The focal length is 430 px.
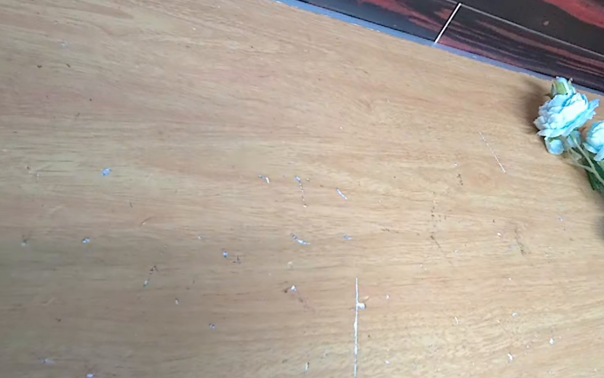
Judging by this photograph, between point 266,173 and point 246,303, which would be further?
point 266,173

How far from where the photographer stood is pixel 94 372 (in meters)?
0.224

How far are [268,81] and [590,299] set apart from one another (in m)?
0.328

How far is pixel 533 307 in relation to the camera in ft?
1.025

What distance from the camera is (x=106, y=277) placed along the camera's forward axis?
0.248 meters

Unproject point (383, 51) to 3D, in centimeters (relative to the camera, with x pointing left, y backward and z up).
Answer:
(-8.5, -43.7, 13.2)

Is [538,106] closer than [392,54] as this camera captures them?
No

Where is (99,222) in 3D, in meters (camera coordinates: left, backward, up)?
(0.101, -0.263, -0.016)

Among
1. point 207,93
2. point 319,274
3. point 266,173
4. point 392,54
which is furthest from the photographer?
point 392,54

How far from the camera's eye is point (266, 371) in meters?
0.240

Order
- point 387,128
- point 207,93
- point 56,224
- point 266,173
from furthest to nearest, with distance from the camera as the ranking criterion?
point 387,128 > point 207,93 > point 266,173 > point 56,224

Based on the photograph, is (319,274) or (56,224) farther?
(319,274)

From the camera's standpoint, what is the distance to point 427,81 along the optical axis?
43.6 cm

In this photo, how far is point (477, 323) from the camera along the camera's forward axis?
291 mm

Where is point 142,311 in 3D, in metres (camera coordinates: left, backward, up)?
(0.074, -0.243, -0.057)

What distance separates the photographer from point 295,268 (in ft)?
0.911

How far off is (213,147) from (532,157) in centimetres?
32.5

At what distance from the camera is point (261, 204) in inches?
11.67

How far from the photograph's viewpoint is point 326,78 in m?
0.388

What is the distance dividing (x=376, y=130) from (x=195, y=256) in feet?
0.593

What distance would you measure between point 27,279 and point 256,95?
0.581 ft

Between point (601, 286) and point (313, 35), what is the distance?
1.145 feet

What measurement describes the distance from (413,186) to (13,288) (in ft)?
0.813
